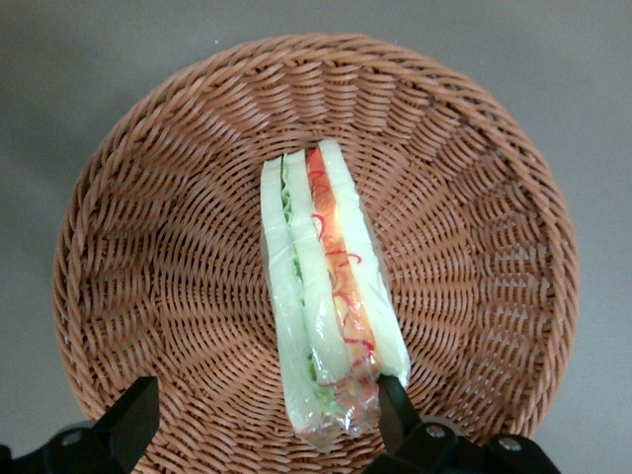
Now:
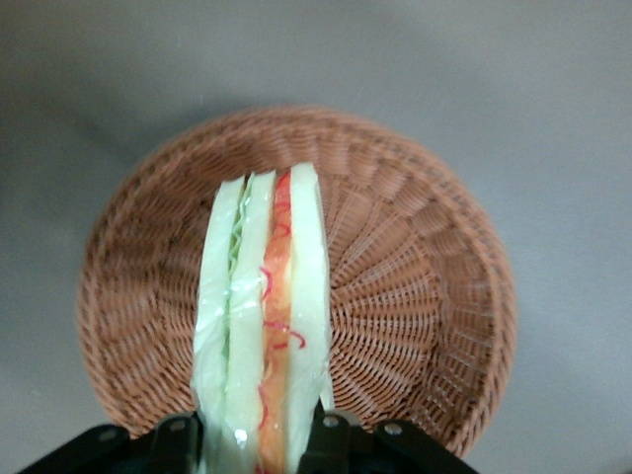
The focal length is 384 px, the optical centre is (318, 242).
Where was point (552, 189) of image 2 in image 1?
[593, 157]
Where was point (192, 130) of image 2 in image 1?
[215, 55]
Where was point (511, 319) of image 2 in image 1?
[572, 287]
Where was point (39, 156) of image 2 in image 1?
[15, 100]
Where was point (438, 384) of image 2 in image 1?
[481, 372]
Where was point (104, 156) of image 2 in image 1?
[97, 103]
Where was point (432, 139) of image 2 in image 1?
hidden
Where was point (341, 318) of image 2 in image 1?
hidden
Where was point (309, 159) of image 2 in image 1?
[343, 107]
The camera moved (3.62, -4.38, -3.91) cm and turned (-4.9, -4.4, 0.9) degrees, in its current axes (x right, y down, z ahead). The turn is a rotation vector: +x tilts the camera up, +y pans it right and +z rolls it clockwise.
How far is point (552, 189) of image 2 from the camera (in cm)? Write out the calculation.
Same point in image 1: (593, 157)
Lens distortion: small
Without the rotation = (593, 157) rotated by (4.9, 4.4, -0.9) degrees = (646, 110)
Shift in x = 646 - 552 = 94 px
Pixels from centre = 646 - 318 = 328 px
Depth = (focal length * move right - pixels from centre * move ahead) / shift = (384 * 3.62 - 328 * (-3.91)) / 94 = (1390.08 - (-1282.48)) / 94 = 2672.56 / 94 = 28.4 cm
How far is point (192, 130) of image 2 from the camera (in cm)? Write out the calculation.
Same point in image 1: (215, 55)
Lens distortion: small
Without the rotation = (215, 55) rotated by (4.9, 4.4, -0.9) degrees = (239, 18)
Shift in y = 18 - 130 = -112 px
Pixels from centre = 18 - 242 = -224 px
Depth = (focal length * move down - pixels from centre * move ahead) / shift = (384 * (-4.38) - (-224) * (-3.91)) / (-112) = (-1681.92 - 875.84) / (-112) = -2557.76 / (-112) = 22.8 cm
